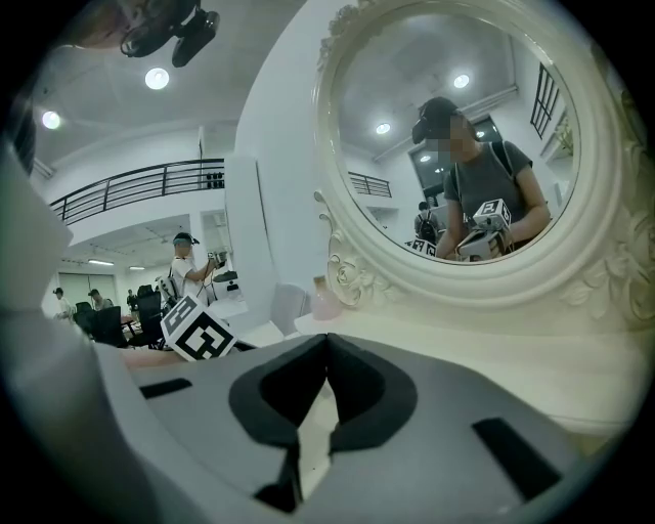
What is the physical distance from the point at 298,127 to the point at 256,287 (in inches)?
35.86

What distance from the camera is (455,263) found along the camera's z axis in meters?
0.188

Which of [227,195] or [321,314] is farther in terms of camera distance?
[227,195]

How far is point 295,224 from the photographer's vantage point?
0.641 metres

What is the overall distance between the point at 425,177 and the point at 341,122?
26.0 centimetres

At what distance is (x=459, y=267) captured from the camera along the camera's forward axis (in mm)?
175

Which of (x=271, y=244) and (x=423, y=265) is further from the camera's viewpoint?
(x=271, y=244)

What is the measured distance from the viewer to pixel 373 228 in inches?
11.59

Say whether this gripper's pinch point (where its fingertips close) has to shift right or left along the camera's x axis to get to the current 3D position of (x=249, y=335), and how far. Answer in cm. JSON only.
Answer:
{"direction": "left", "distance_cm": 20.5}

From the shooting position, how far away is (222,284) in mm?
1907

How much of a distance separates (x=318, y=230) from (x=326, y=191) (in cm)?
16.5

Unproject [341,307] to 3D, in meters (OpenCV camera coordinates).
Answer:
(0.036, 0.122, 0.377)

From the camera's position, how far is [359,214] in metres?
0.312

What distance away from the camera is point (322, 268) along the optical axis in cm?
51.8

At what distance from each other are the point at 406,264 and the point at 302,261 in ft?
1.565

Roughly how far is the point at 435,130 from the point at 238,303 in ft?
5.028

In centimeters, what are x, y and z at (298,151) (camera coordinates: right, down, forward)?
(-10.6, -39.5, 49.7)

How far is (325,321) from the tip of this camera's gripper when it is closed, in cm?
25.8

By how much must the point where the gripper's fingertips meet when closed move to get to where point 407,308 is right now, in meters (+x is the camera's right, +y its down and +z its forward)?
(0.151, 0.035, 0.143)

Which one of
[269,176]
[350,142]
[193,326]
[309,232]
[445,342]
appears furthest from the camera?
[269,176]

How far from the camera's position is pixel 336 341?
94mm

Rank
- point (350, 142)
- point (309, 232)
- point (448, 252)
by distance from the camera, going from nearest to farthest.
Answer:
1. point (448, 252)
2. point (350, 142)
3. point (309, 232)

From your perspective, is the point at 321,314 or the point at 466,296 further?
the point at 321,314

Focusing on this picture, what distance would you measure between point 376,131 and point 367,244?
0.787 ft

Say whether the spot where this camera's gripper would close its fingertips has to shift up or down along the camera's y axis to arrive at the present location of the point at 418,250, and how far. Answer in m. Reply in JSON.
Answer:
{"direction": "up", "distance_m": 0.068}

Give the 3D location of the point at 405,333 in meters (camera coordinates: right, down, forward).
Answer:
(0.131, 0.123, 0.226)

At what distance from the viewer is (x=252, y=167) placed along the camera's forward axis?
1.001 m
